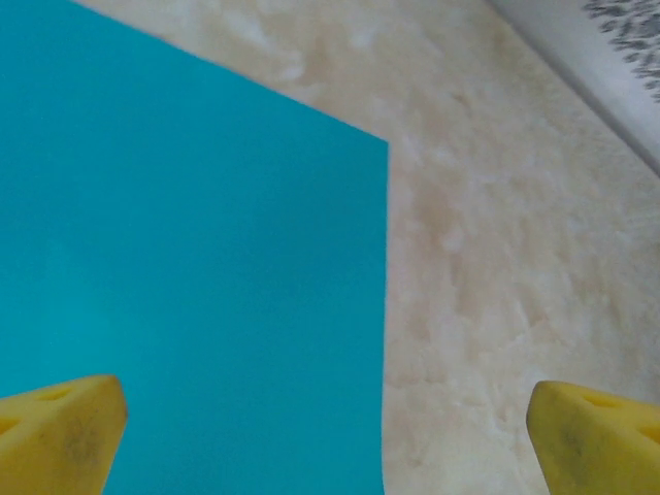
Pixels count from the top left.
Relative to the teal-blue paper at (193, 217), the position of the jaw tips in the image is lower.
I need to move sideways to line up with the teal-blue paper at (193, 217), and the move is 5.5 cm to the left.
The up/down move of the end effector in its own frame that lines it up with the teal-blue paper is 1.2 cm up.
